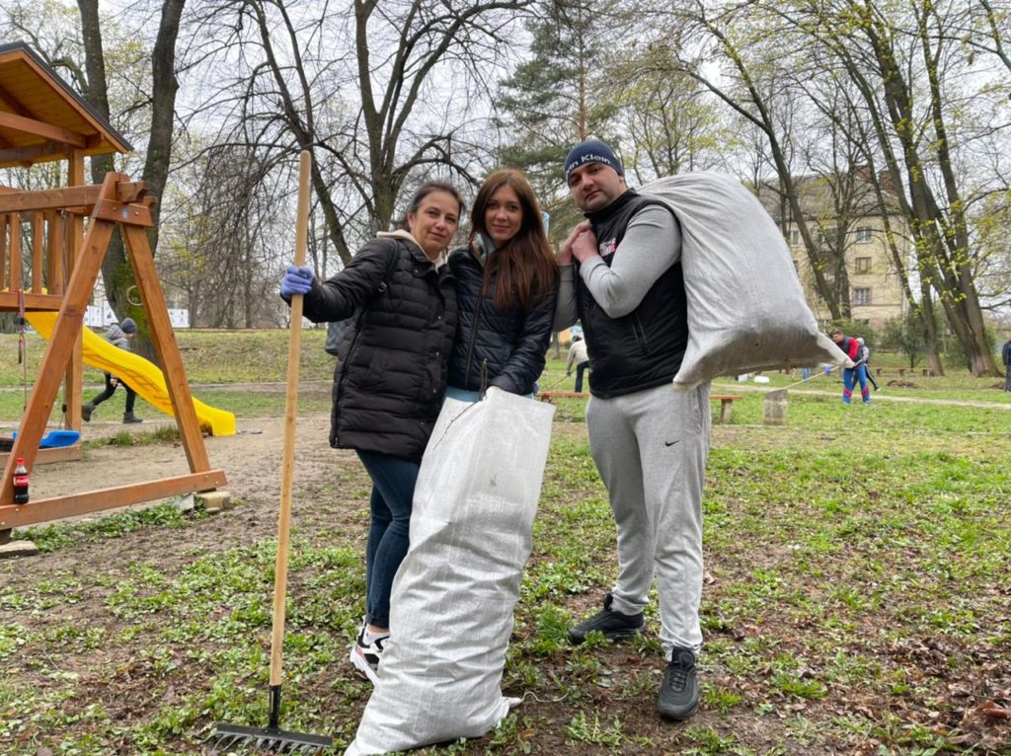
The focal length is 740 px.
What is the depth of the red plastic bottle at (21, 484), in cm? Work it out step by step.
Opposite edges: (21, 458), (21, 504)
Real size ≈ 26.9 cm
Size in the image = 504 - 458 = 46 px
Depth = focal length · real size / size in the image = 740 · 26.9 / 46 = 432.7 cm
